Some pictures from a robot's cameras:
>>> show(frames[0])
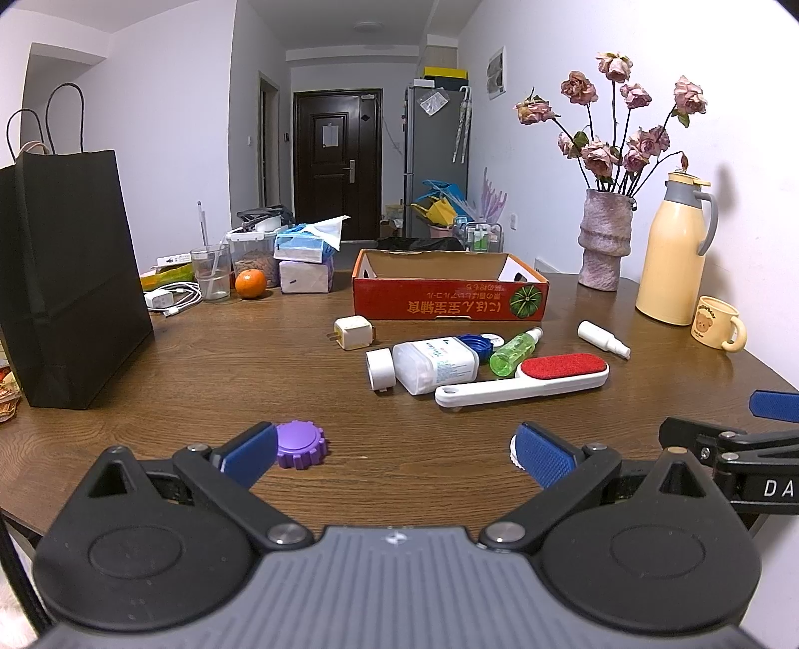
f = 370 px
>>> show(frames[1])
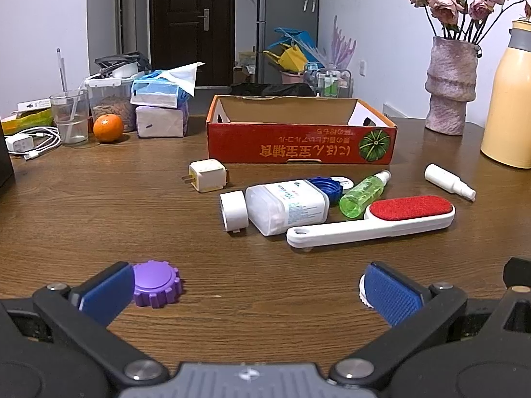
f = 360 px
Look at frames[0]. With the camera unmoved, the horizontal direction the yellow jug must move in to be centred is left.
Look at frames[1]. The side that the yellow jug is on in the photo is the right.
